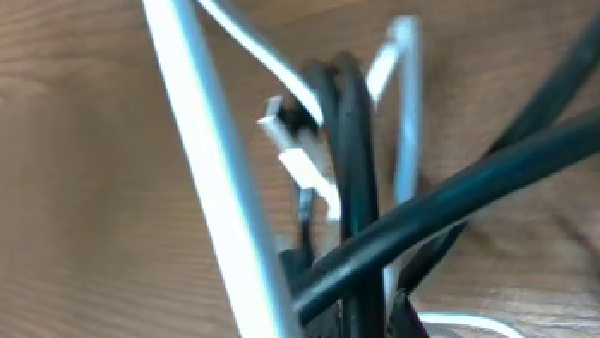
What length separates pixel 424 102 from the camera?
205 mm

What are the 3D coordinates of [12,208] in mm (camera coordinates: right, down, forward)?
(-205, 28, 420)

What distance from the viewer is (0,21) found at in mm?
480

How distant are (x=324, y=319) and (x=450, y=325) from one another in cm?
12.1

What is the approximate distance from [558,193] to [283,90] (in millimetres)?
130

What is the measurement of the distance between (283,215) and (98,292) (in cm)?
14.9

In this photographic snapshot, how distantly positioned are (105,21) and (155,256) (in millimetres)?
162

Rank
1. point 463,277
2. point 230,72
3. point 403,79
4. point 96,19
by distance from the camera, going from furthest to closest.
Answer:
point 96,19
point 230,72
point 403,79
point 463,277

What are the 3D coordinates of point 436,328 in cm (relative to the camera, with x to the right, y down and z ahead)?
(4.8, 5.6, 19.3)

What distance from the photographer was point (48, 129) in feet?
1.308

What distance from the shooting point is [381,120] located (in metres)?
0.216

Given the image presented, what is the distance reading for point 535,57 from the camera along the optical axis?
0.179 metres

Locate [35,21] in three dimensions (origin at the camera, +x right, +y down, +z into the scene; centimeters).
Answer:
(-19.9, -11.2, 43.6)

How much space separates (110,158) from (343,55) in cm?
17.6

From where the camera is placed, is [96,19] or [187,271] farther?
[96,19]

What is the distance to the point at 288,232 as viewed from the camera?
242mm

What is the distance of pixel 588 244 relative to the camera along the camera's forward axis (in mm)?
162

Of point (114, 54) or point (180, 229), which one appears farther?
point (114, 54)

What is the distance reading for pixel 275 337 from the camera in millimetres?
66

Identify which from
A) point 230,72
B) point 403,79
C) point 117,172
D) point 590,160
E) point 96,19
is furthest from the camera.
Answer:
point 96,19

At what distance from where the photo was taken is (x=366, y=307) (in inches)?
3.17

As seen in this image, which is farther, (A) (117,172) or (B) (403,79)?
(A) (117,172)

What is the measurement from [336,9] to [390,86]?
48 millimetres
